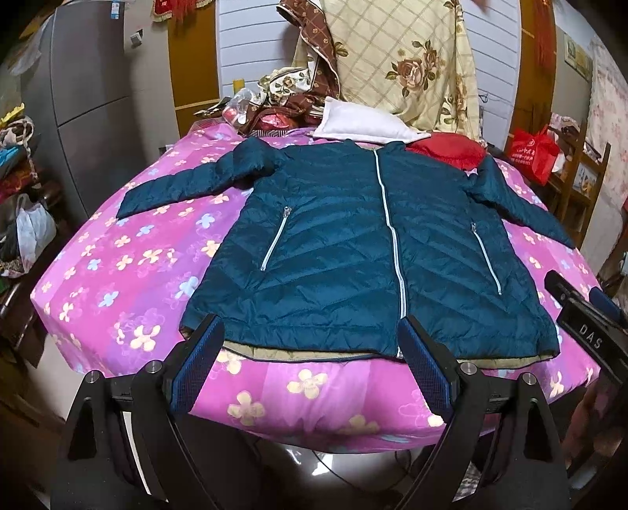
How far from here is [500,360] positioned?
21.2cm

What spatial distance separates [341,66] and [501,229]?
97.8 centimetres

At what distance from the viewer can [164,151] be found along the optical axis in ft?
4.549

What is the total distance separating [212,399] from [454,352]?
26.5 centimetres

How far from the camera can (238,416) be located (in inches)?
7.76

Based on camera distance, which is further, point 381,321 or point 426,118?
point 426,118

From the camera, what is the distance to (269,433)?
195 mm

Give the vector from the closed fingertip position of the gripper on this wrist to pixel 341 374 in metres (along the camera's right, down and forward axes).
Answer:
(0.033, 0.088, 0.101)

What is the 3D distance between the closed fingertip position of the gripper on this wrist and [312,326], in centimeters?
12.0

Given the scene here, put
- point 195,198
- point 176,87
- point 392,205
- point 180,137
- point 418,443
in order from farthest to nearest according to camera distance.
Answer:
1. point 180,137
2. point 176,87
3. point 195,198
4. point 392,205
5. point 418,443

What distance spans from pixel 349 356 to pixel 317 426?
0.264ft

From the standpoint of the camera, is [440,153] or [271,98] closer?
[440,153]

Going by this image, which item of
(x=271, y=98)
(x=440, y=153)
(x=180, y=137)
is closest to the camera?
(x=440, y=153)

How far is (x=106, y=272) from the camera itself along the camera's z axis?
32.5 centimetres

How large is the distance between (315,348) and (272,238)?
0.187m

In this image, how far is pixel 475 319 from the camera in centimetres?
23.6

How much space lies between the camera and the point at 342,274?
28.8 cm

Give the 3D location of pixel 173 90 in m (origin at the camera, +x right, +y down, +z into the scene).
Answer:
(-0.843, -1.024, 1.043)

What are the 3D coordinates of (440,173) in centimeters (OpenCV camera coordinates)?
(35.2, -22.5, 56.4)

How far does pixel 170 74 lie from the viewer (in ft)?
3.172

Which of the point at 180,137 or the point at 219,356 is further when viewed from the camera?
the point at 180,137

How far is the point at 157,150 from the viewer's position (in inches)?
54.22

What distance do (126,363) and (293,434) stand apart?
219 millimetres

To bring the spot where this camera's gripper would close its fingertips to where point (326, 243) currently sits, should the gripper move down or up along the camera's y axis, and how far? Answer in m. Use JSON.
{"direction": "up", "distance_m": 0.054}

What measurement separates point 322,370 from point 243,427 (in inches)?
4.17

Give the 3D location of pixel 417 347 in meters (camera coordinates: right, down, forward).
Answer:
(0.042, 0.036, 0.085)

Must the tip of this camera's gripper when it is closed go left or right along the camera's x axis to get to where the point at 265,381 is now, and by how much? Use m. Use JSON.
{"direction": "left", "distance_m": 0.047}
